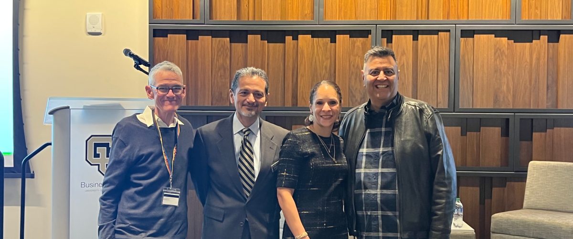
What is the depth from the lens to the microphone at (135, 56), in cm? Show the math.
Edge pixels: (123, 50), (149, 67)
Real size across the view ≈ 16.1 cm
Size in the image = √((149 − 123)² + (67 − 50)²) = 31 px
Focal length ≈ 460 px
Depth = focal length × real size / size in the image = 460 × 16.1 / 31 = 238.9 cm
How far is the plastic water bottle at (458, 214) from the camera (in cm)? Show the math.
Edge pixels: (458, 197), (458, 228)
Real size across the view ≈ 21.1 cm
Size in the image = 228 − 197 = 31 px
Depth = focal length × real size / size in the image = 460 × 21.1 / 31 = 313.1 cm
